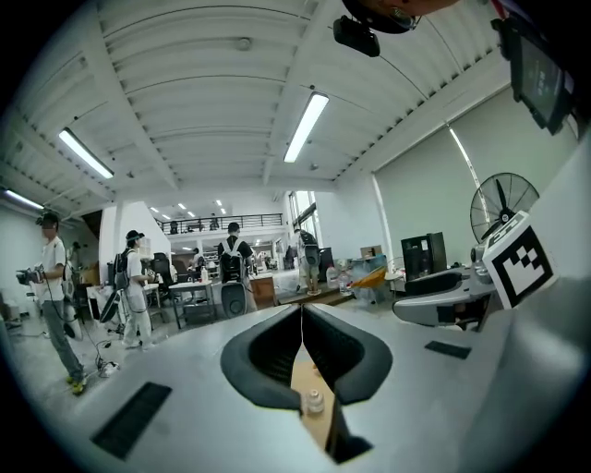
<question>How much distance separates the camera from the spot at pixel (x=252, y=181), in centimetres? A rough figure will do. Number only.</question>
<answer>275</answer>
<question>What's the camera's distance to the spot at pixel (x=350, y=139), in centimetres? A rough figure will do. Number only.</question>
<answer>201</answer>
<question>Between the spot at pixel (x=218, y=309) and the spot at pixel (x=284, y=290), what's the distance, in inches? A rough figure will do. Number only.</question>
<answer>56</answer>
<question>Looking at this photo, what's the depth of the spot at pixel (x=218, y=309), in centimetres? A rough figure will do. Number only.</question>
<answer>221</answer>
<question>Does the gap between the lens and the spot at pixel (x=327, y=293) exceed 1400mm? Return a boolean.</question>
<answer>true</answer>
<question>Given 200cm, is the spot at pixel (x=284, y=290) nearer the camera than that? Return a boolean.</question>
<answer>false</answer>
